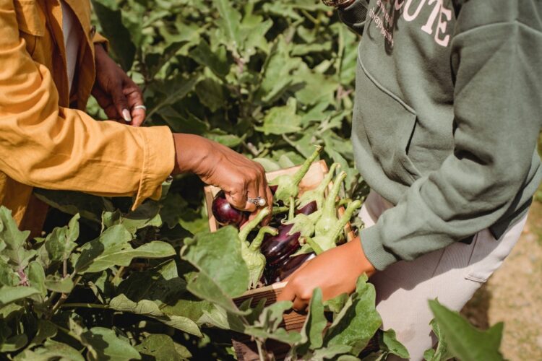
**Give me the longest visible dimension of the yellow fabric cuff at column 155, row 162. I need it in metres. Leave out the unit.**
0.12

**Depth of the green leaf at column 117, row 250 from the viewer, in metres? Leave out the unit.**
1.19

**Please determine how far apart the green leaf at column 117, row 250 and the yellow fabric cuff at column 155, row 162 are. I need it in metres. Leave out the unit.**
0.14

